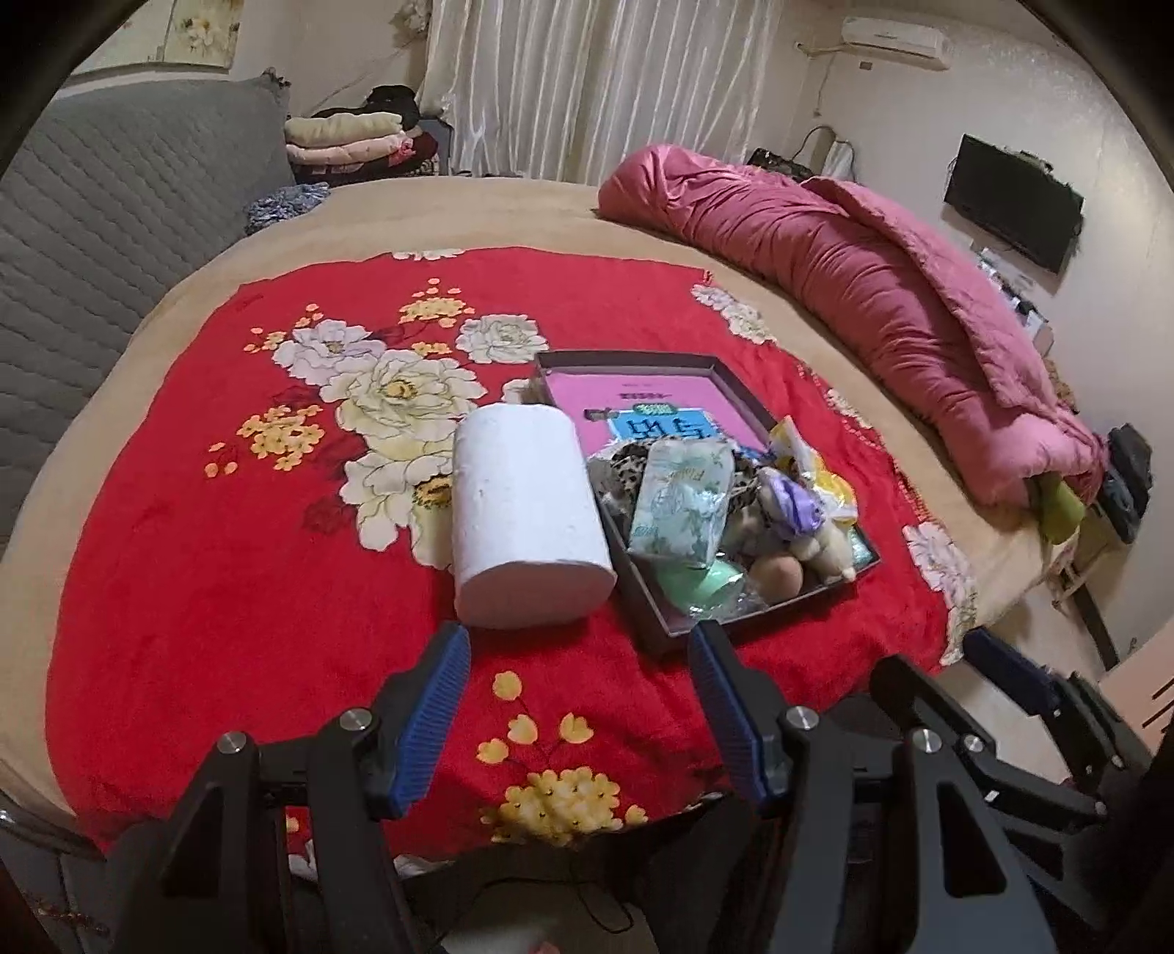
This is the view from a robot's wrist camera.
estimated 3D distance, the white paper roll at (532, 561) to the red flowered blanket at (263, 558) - 21 cm
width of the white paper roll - 8 cm
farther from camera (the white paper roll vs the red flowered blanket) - the red flowered blanket
